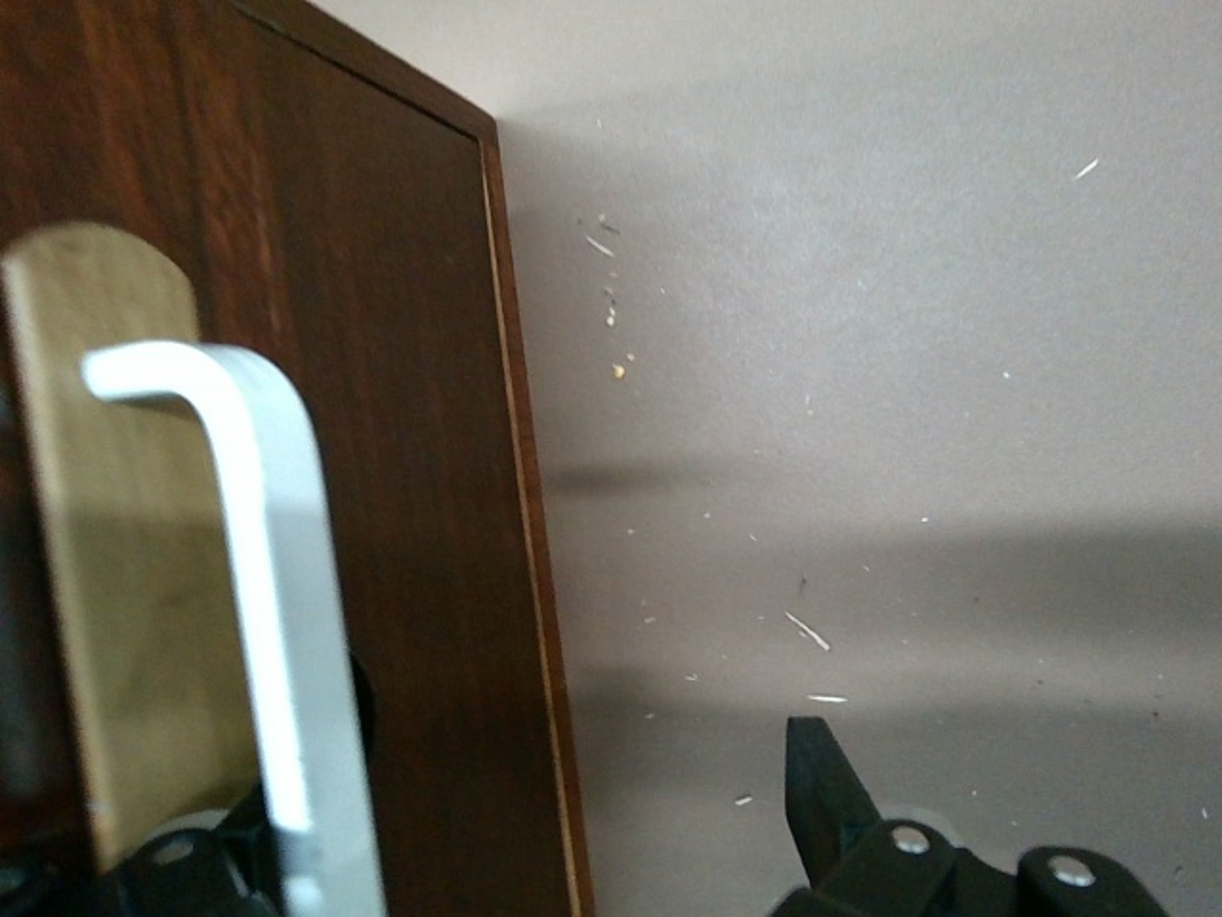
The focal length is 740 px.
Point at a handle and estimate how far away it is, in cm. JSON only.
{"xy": [252, 411], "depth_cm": 10.7}
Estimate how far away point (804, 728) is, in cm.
14.2
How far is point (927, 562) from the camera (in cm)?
21.8
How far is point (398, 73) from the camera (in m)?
0.21
